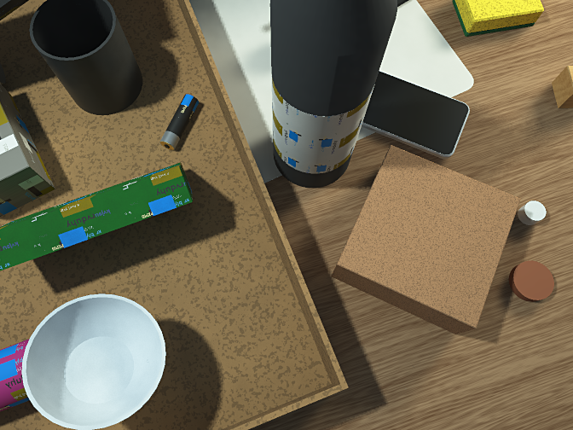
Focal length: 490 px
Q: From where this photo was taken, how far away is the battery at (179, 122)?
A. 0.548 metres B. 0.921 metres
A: A
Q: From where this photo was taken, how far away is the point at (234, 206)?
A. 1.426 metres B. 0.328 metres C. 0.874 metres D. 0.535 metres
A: D
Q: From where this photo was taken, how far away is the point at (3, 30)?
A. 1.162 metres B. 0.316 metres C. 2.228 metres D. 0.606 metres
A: D
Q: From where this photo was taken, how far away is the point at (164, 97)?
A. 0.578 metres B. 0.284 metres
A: A
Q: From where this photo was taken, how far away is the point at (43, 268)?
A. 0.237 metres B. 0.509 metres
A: B
